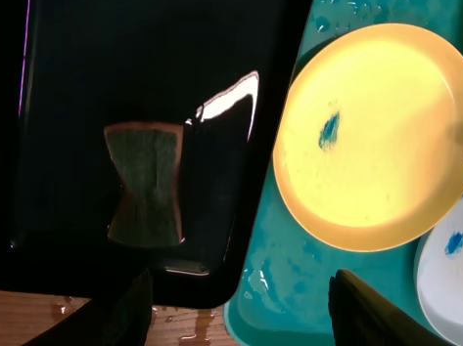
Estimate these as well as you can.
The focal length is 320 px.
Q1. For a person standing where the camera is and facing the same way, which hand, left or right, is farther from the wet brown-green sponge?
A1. Right.

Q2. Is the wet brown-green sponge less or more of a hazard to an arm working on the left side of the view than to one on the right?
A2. More.

